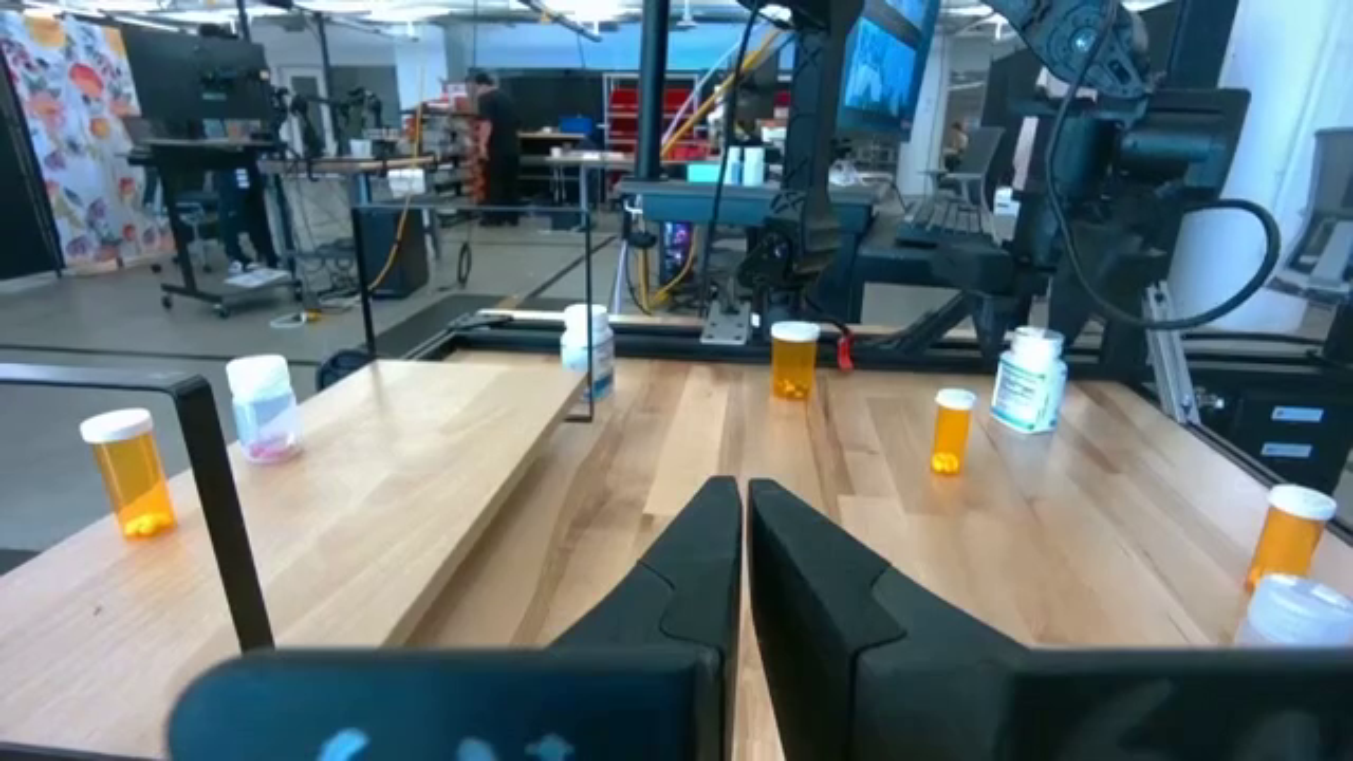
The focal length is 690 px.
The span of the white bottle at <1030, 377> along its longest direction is 8.9 centimetres.
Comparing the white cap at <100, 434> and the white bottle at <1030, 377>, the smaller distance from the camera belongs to the white cap.
